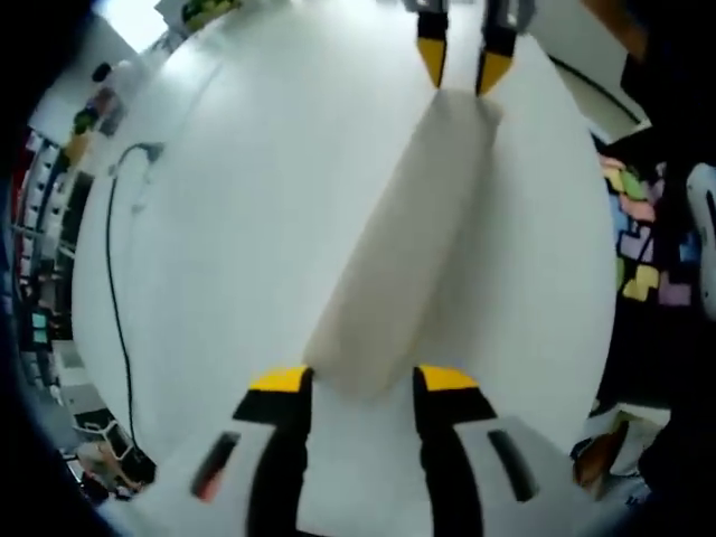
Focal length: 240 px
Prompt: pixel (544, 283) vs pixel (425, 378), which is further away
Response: Pixel (544, 283).

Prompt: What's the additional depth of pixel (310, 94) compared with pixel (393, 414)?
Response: Around 0.051 metres.

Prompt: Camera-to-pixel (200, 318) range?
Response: Around 0.169 metres.

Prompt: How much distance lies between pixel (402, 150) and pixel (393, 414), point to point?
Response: Around 0.196 metres.

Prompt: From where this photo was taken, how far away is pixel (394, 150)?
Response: Around 0.167 metres.

